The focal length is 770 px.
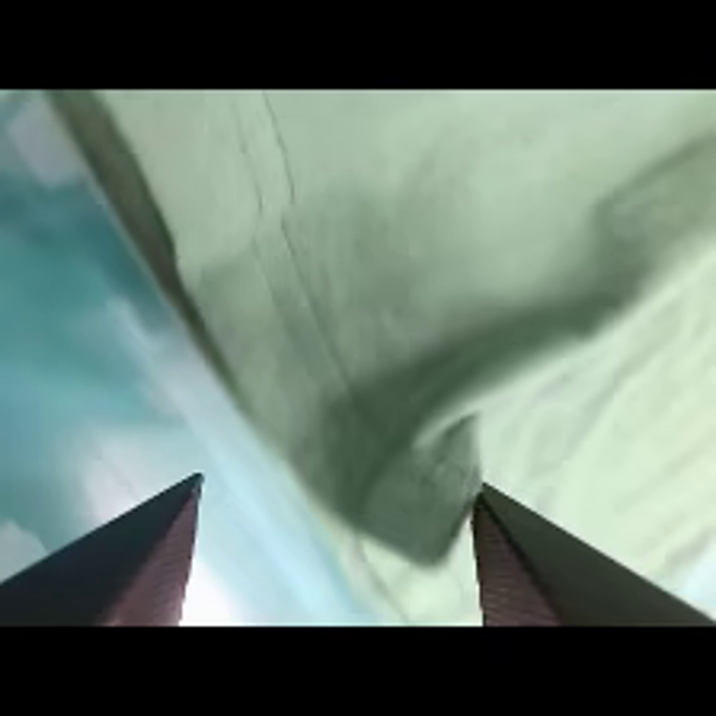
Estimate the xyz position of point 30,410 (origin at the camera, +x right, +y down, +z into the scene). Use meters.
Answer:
(-0.068, 0.009, 0.171)

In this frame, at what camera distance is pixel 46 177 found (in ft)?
0.48

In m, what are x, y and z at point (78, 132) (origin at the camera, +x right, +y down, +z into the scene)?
(-0.049, -0.045, 0.146)

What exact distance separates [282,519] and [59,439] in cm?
7.3

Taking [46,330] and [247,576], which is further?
[247,576]

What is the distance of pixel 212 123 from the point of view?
0.513 ft

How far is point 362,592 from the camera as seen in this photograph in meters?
0.26

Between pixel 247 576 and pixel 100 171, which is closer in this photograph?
pixel 100 171

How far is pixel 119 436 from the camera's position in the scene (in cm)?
18.5

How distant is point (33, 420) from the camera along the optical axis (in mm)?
173

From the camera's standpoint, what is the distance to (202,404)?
0.629ft

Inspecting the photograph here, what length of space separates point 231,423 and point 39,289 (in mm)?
61

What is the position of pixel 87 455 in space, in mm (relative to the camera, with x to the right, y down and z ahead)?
(-59, 20, 184)

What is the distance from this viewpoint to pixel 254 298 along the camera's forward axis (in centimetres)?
18.3

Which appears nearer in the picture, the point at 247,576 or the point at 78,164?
the point at 78,164

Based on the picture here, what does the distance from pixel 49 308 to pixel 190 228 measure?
1.34 inches

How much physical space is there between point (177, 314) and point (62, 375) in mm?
29

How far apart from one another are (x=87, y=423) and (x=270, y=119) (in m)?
0.08

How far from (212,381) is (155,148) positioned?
0.06 metres

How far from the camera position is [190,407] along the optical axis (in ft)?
0.62

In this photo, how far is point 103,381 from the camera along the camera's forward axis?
17.6cm
